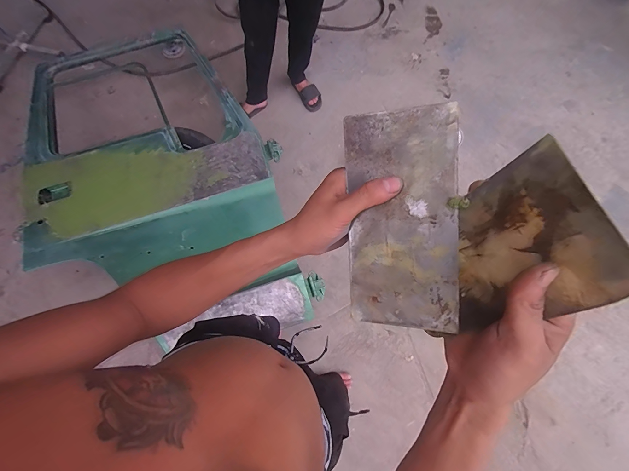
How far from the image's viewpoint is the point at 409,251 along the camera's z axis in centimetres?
27.6

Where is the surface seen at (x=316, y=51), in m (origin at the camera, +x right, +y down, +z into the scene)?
(0.010, -1.134, 1.834)

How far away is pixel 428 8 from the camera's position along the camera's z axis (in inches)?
77.72

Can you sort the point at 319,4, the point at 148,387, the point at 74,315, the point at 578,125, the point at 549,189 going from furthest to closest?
the point at 578,125 > the point at 319,4 > the point at 74,315 > the point at 148,387 > the point at 549,189

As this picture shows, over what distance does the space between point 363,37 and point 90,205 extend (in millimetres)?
1770

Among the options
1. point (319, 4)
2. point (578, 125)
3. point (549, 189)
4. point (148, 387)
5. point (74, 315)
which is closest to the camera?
point (549, 189)

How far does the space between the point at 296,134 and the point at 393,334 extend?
45.43 inches

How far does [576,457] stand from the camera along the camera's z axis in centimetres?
123.6

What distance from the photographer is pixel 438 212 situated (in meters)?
0.264

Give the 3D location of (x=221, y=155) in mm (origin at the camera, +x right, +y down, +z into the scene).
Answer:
(-412, -355, 1317)

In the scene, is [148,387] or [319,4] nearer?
[148,387]

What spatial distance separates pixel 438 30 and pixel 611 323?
6.198 ft

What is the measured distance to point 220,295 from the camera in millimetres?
351

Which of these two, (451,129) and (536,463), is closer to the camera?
(451,129)

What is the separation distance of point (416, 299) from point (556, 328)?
10.1 cm

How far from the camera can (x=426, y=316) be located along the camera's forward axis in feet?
0.892

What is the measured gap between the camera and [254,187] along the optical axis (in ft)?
4.182

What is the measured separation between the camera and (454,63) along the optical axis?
5.927 ft

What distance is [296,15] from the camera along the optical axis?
1.390m

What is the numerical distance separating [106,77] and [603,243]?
206.6 centimetres

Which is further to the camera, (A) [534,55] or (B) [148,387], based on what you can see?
(A) [534,55]

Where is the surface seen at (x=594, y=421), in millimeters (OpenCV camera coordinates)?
(1182, 785, 1261)

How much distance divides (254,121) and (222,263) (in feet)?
4.978
